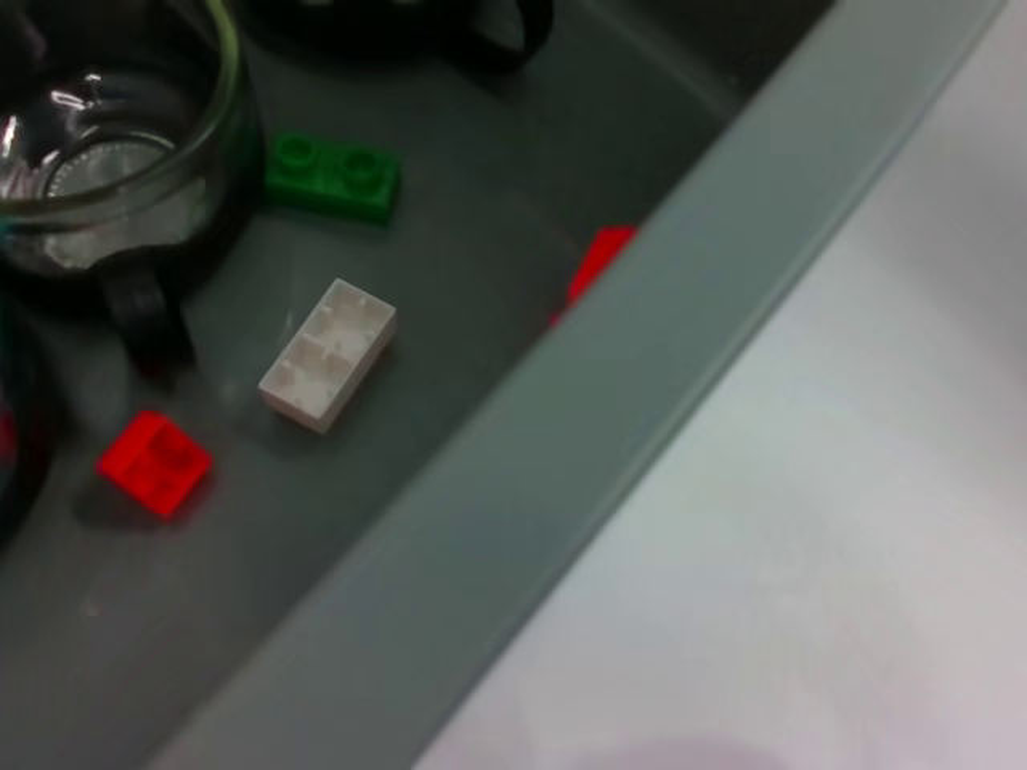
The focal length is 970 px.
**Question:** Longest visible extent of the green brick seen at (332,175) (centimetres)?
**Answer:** Approximately 3 cm.

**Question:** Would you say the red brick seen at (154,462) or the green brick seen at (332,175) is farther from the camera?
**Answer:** The green brick is the farther one.

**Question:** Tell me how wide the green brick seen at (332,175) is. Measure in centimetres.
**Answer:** About 2 cm, judging by the image.

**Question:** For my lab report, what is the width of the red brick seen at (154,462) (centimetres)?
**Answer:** Around 2 cm, I'd say.

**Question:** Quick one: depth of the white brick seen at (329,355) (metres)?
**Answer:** The depth is 0.22 m.

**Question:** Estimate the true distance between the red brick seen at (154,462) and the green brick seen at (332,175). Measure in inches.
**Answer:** The distance is about 3 in.

